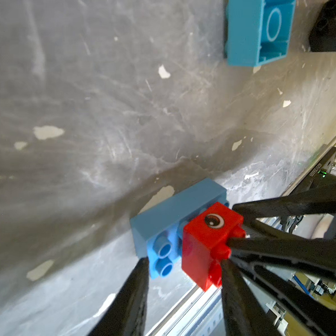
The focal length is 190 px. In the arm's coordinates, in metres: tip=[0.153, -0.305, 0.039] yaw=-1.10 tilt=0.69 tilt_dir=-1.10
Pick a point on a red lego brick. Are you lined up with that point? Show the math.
Red lego brick: pixel (208, 247)
Spot straight below the gripper: (169, 254)
Offset right in the image ≈ 0.013 m
Offset up in the image ≈ 0.010 m
Image right, in the arm's axes = (cos(yaw), sin(yaw)) = (cos(-1.10), sin(-1.10)) = (0.454, -0.891)
Image up, in the arm's axes = (-sin(yaw), cos(yaw)) = (0.891, 0.454)
Move = offset right * image right + offset up * image up = 0.013 * (0.454, -0.891) + 0.010 * (0.891, 0.454) = (0.015, -0.007) m
Target = tip + move = (0.153, -0.305) + (0.015, -0.007) = (0.168, -0.312) m
Length of the move = sqrt(0.015^2 + (-0.007)^2) = 0.017 m
Lined up (within 0.02 m)? 0.017 < 0.02, so yes
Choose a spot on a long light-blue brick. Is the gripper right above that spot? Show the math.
Long light-blue brick: pixel (172, 215)
Spot straight below the gripper: (169, 254)
Offset right in the image ≈ 0.010 m
Offset up in the image ≈ 0.014 m
Image right, in the arm's axes = (cos(yaw), sin(yaw)) = (cos(-1.10), sin(-1.10)) = (0.454, -0.891)
Image up, in the arm's axes = (-sin(yaw), cos(yaw)) = (0.891, 0.454)
Move = offset right * image right + offset up * image up = 0.010 * (0.454, -0.891) + 0.014 * (0.891, 0.454) = (0.017, -0.003) m
Target = tip + move = (0.153, -0.305) + (0.017, -0.003) = (0.170, -0.308) m
Length of the move = sqrt(0.017^2 + (-0.003)^2) = 0.017 m
Lined up (within 0.02 m)? 0.017 < 0.02, so yes
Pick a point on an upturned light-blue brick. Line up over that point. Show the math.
Upturned light-blue brick: pixel (257, 31)
Spot straight below the gripper: (169, 254)
Offset right in the image ≈ 0.057 m
Offset up in the image ≈ 0.100 m
Image right, in the arm's axes = (cos(yaw), sin(yaw)) = (cos(-1.10), sin(-1.10)) = (0.454, -0.891)
Image up, in the arm's axes = (-sin(yaw), cos(yaw)) = (0.891, 0.454)
Move = offset right * image right + offset up * image up = 0.057 * (0.454, -0.891) + 0.100 * (0.891, 0.454) = (0.115, -0.005) m
Target = tip + move = (0.153, -0.305) + (0.115, -0.005) = (0.268, -0.310) m
Length of the move = sqrt(0.115^2 + (-0.005)^2) = 0.115 m
Lined up before the move (within 0.02 m)? 0.115 >= 0.02, so no
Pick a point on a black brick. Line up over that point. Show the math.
Black brick: pixel (333, 25)
Spot straight below the gripper: (169, 254)
Offset right in the image ≈ 0.184 m
Offset up in the image ≈ 0.114 m
Image right, in the arm's axes = (cos(yaw), sin(yaw)) = (cos(-1.10), sin(-1.10)) = (0.454, -0.891)
Image up, in the arm's axes = (-sin(yaw), cos(yaw)) = (0.891, 0.454)
Move = offset right * image right + offset up * image up = 0.184 * (0.454, -0.891) + 0.114 * (0.891, 0.454) = (0.185, -0.112) m
Target = tip + move = (0.153, -0.305) + (0.185, -0.112) = (0.338, -0.417) m
Length of the move = sqrt(0.185^2 + (-0.112)^2) = 0.216 m
Lined up before the move (within 0.02 m)? 0.216 >= 0.02, so no
